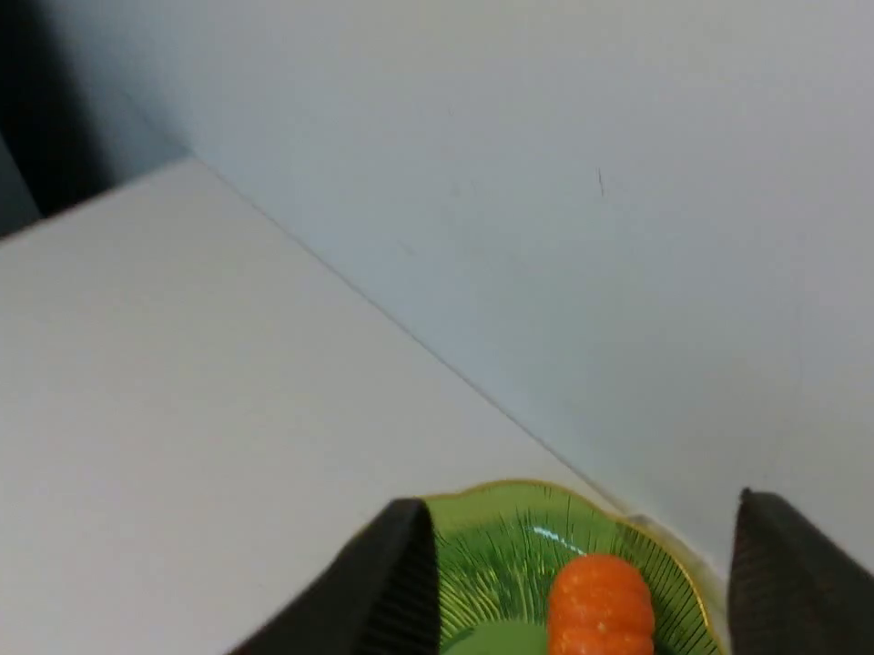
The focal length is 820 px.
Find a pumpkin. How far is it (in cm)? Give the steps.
Location: (600, 604)
Endpoints: (549, 604), (651, 604)
Size in the image = 651 - 549 = 102 px
Real size ~ 5.3 cm
Distance from the camera = focal length * real size / size in the image = 820 * 5.3 / 102 = 42.6 cm
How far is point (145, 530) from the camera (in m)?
0.462
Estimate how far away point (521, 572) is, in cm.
47.0
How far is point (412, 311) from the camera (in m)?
0.550
